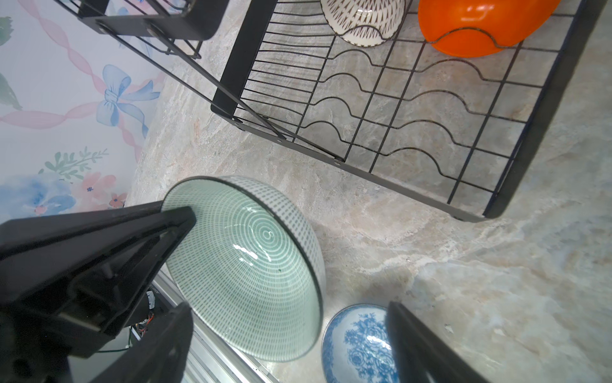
[request] What is the fingertip distance to the green patterned bowl at (x=247, y=267)?
[reply] Approximately 7.6 centimetres.
[request] Tell me how to nudge the arm so it's aiming right at the blue-white floral bowl at (x=355, y=354).
[reply] 8.4 centimetres right and 19.8 centimetres down.
[request] distance camera the orange bowl at (x=511, y=19)
[reply] Roughly 21.5 centimetres.
[request] To point the jaws dead-on at the orange bowl at (x=511, y=19), how much should they move horizontally and vertically in the gripper frame?
[reply] Move the gripper 22.6 centimetres right and 13.5 centimetres up.
